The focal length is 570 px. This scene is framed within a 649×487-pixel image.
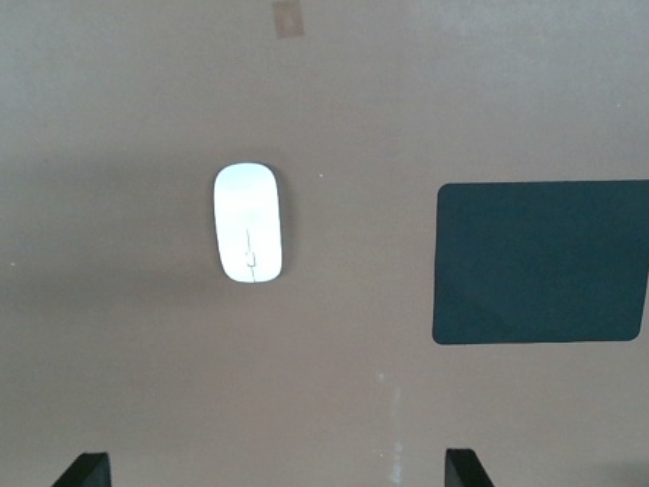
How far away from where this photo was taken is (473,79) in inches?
19.47

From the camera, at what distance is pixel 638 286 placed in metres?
0.547

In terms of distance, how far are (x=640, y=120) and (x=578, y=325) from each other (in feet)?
0.661

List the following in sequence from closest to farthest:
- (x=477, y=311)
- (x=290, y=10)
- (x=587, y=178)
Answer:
(x=290, y=10) < (x=587, y=178) < (x=477, y=311)

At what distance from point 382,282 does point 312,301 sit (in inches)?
2.77

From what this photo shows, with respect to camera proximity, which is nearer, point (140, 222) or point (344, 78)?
point (344, 78)

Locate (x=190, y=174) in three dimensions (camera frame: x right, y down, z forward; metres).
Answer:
(-0.123, -0.063, 0.516)

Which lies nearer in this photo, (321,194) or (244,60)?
(244,60)

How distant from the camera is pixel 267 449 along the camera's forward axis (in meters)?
0.597

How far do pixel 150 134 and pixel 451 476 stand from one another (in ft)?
1.444

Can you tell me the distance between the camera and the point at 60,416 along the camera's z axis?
584 millimetres

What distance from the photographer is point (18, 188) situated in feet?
1.699

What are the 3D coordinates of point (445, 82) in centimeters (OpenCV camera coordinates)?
(10.6, -14.1, 49.5)

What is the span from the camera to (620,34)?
485mm

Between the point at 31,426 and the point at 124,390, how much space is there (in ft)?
0.370

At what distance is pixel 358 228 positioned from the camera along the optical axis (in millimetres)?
531

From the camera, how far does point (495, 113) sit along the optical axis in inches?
19.79

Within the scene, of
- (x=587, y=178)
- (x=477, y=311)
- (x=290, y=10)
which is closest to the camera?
(x=290, y=10)

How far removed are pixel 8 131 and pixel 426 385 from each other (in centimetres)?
46.7

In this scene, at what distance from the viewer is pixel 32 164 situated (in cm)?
51.2

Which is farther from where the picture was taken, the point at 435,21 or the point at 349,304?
the point at 349,304

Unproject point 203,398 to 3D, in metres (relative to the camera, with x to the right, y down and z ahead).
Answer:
(-0.125, 0.160, 0.580)

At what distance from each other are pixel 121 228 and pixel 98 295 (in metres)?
0.074
